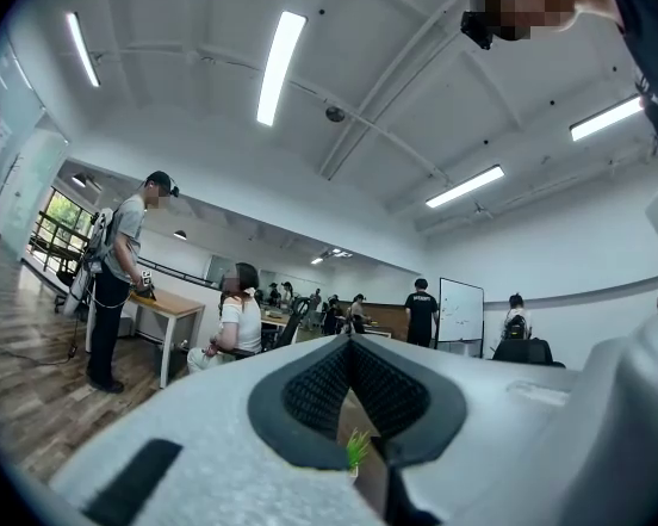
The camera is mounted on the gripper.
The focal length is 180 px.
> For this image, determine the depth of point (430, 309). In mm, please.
Roughly 2592 millimeters.
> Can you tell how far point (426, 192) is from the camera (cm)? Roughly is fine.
Roughly 290 centimeters from the viewpoint.
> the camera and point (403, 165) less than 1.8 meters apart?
No
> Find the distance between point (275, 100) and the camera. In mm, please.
Around 1350 millimeters.
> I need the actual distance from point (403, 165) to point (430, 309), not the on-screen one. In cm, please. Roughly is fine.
Around 241 centimeters, point to point.
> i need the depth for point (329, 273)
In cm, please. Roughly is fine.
Roughly 538 centimeters from the viewpoint.
